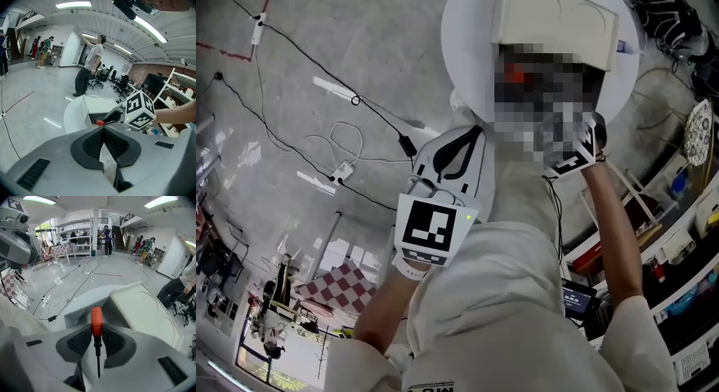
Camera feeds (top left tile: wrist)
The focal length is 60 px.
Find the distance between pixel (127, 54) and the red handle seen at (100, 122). 4.67 m
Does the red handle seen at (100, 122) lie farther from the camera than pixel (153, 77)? nope
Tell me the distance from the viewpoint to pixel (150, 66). 2.20 m
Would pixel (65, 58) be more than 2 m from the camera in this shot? yep
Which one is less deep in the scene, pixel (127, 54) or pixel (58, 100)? pixel (58, 100)
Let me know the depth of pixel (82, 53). 4.10 m
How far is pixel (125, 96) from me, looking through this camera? 2.88 m
